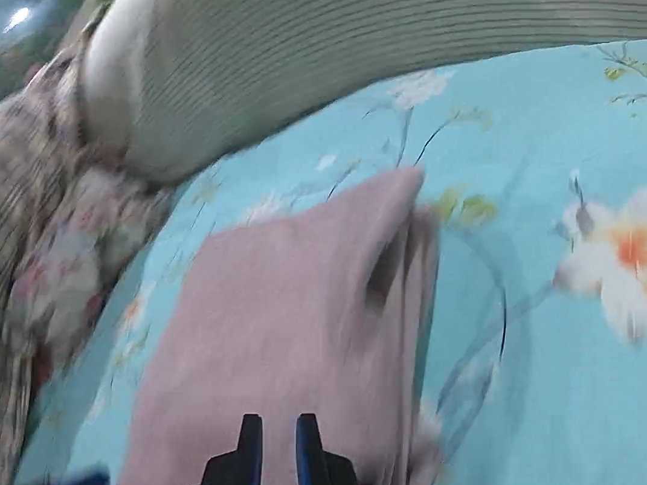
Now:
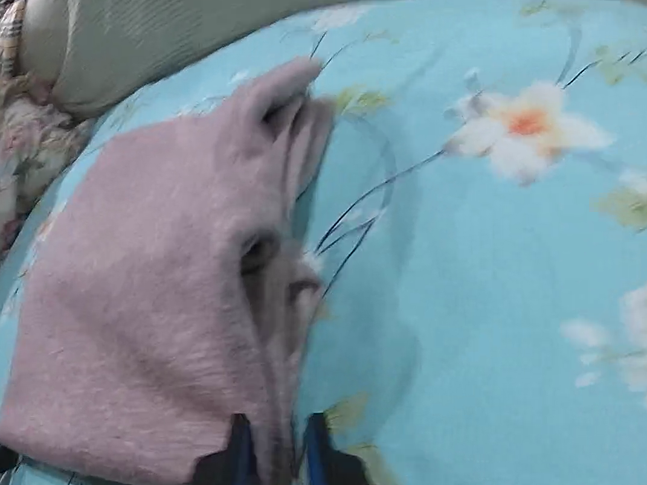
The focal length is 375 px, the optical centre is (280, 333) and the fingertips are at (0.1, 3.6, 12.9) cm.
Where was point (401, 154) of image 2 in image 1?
[512, 285]
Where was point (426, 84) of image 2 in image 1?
[529, 188]
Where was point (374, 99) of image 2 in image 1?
[478, 208]
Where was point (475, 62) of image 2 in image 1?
[576, 157]
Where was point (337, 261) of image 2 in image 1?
[457, 423]
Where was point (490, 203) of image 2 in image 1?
[599, 358]
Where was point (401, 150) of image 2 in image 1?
[511, 280]
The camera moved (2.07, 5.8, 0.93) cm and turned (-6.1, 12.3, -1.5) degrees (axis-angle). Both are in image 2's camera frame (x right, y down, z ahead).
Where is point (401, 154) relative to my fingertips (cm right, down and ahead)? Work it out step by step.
Same point in image 1: (512, 285)
Lens distortion: too large to triangulate
Estimated depth ~ 17.8 cm
Right of the camera ~ 6.5 cm
Down from the camera ~ -9.7 cm
From the fingertips = (right, down, depth) - fingertips = (6.5, -9.7, 17.8) - (0.1, 3.6, 12.9) = (6.4, -13.3, 4.9) cm
Would the fingertips close on that exact spot? no
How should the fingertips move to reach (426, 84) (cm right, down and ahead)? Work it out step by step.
Same point in image 1: (529, 188)
Lens distortion: too large to triangulate
Estimated depth ~ 19.5 cm
Right of the camera ~ 9.8 cm
Down from the camera ~ -16.7 cm
From the fingertips = (right, down, depth) - fingertips = (9.8, -16.7, 19.5) - (0.1, 3.6, 12.9) = (9.7, -20.3, 6.6) cm
Would the fingertips close on that exact spot? no
